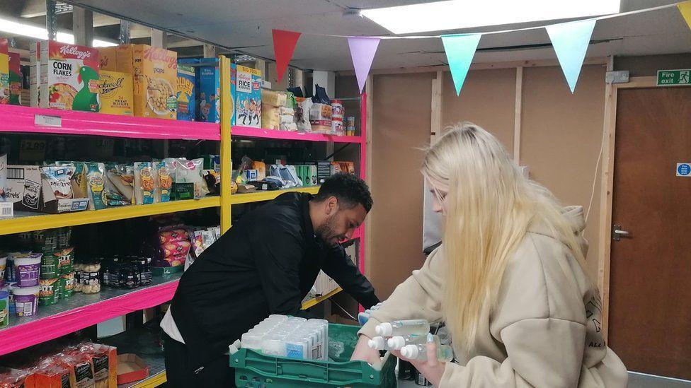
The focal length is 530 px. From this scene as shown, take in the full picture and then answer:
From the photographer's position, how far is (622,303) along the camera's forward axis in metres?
4.34

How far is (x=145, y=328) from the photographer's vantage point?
123 inches

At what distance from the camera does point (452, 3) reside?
255cm

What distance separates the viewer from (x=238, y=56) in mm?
3990

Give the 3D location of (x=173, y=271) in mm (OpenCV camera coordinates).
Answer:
(-912, 410, 2836)

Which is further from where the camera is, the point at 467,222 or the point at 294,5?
the point at 294,5

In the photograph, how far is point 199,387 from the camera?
2303mm

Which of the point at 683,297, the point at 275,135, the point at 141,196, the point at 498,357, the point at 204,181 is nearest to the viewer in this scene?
the point at 498,357

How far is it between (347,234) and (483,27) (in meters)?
1.46

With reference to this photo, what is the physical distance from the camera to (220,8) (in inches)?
105

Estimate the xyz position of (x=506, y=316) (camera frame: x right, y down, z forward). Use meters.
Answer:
(0.37, 0.28, 1.22)

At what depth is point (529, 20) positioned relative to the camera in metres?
2.84

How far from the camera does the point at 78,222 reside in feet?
7.00

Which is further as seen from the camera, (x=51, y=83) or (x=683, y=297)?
(x=683, y=297)

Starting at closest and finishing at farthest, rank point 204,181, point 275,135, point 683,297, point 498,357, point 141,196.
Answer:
point 498,357 < point 141,196 < point 204,181 < point 275,135 < point 683,297

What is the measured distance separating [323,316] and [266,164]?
1.76 metres

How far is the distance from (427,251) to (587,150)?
59.9 inches

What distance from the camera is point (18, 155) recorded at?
242 cm

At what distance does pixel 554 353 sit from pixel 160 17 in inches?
103

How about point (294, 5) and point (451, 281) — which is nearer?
point (451, 281)

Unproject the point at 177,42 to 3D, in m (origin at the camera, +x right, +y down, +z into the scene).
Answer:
(-1.06, -0.96, 3.37)

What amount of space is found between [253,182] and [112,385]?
1.46 metres

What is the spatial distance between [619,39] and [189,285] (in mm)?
3037
